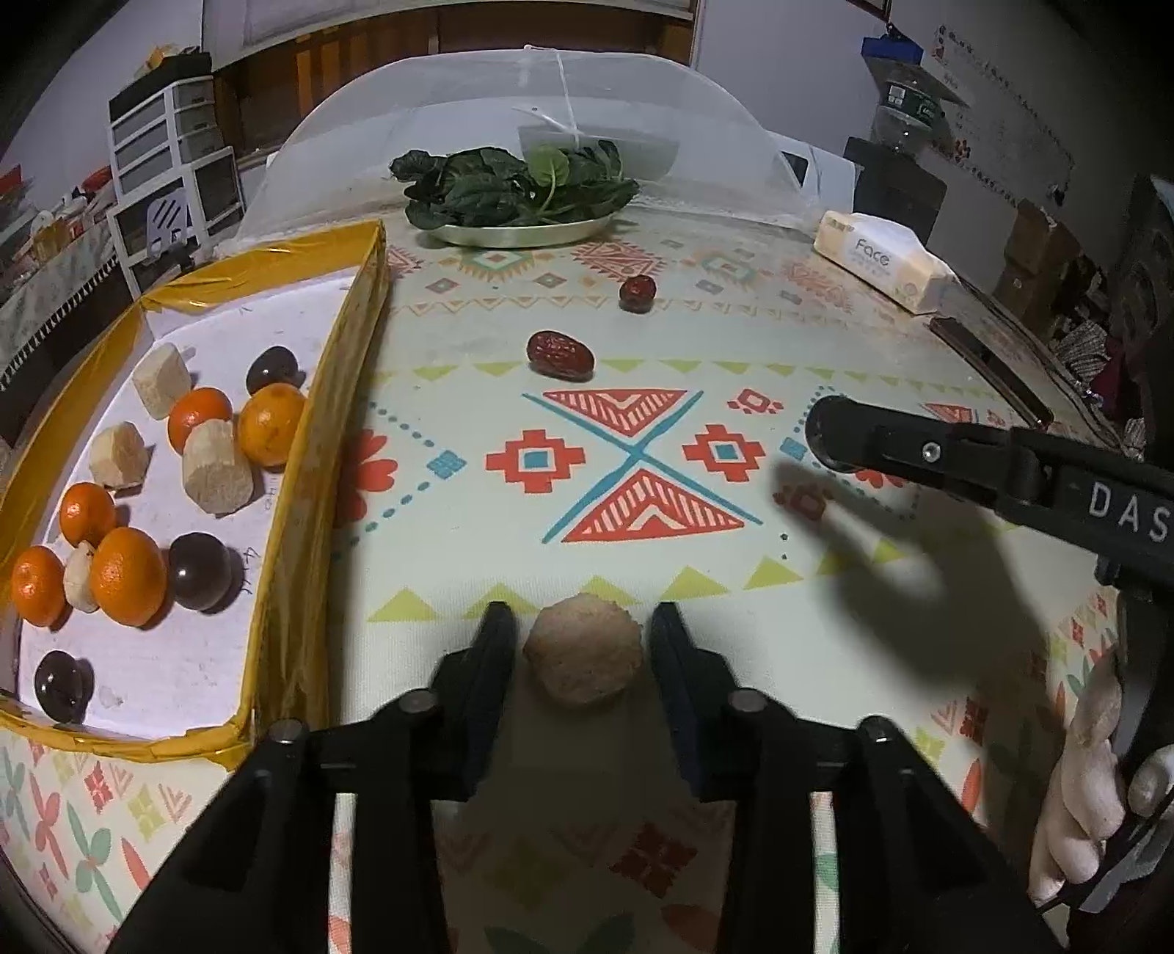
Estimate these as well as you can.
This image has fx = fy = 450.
To centre the yellow-rimmed tray at pixel column 345, row 382, which direction would be productive to pan, left or right?
Answer:
left
Where, right or left, would the yellow-rimmed tray at pixel column 345, row 382 be in a top-bottom flipped copy of the picture?
Answer:
left
